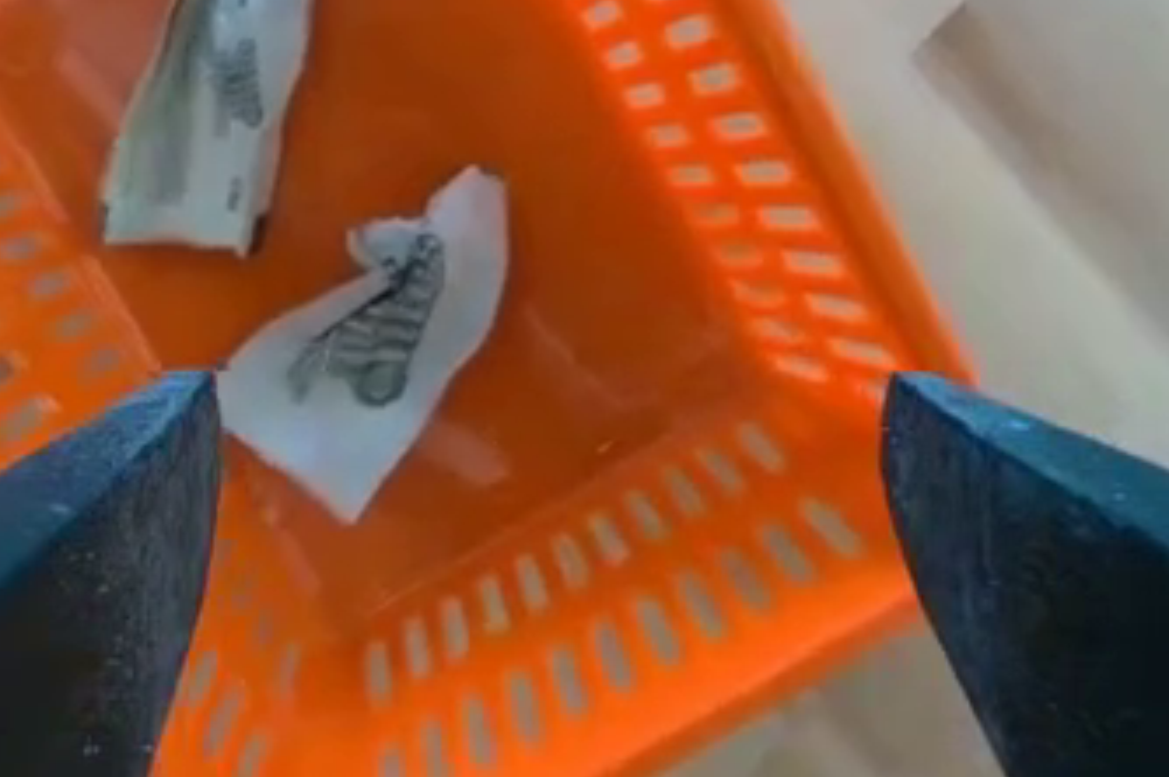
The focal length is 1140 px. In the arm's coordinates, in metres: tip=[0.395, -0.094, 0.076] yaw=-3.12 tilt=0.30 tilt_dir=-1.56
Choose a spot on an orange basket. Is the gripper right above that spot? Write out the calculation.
Orange basket: at (617, 565)
Going straight down, the gripper lands at: (516, 305)
Offset right in the picture ≈ 0.015 m
Offset up in the picture ≈ -0.037 m
Picture right, in the arm's axes = (cos(yaw), sin(yaw)) = (cos(-3.12), sin(-3.12)) = (-1.000, -0.022)
Picture up, in the arm's axes = (-sin(yaw), cos(yaw)) = (0.022, -1.000)
Move = offset right · picture right + offset up · picture up = 0.015 · (-1.000, -0.022) + (-0.037) · (0.022, -1.000) = (-0.016, 0.037) m
New position = tip + move = (0.395, -0.094) + (-0.016, 0.037) = (0.379, -0.057) m
Length of the move = √((-0.016)² + 0.037²) = 0.040 m
Lined up (within 0.02 m)? 0.040 ≥ 0.02, so no
